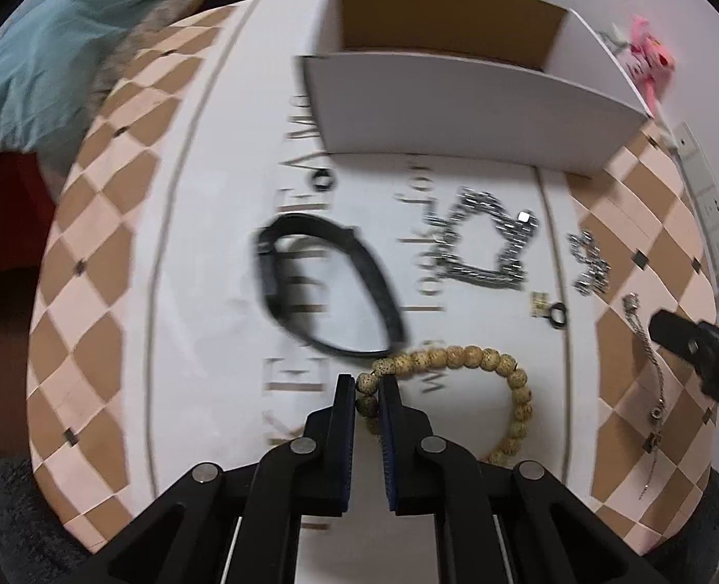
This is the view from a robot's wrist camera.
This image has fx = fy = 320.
Question: Between pixel (422,90) and pixel (388,133), which is at greater depth?
Answer: Pixel (388,133)

Question: Measure the straight-line distance from pixel (266,380) to pixel (562,317). No need to be exact.
Answer: 6 inches

Question: Distance of pixel (346,351) relative to pixel (560,133)? No need to be exact.
Answer: 6 inches

Question: Camera-to-pixel (310,75) range? No need to be exact.
Answer: 4 inches

Question: camera to pixel (266,380) distance pls
No need to be exact.
Answer: 6 inches

Question: Distance of pixel (346,351) from the lens? No need to be exact.
Answer: 5 inches

Question: Determine whether pixel (562,317) is located at a distance greater than 10 inches from the camera.
Answer: No

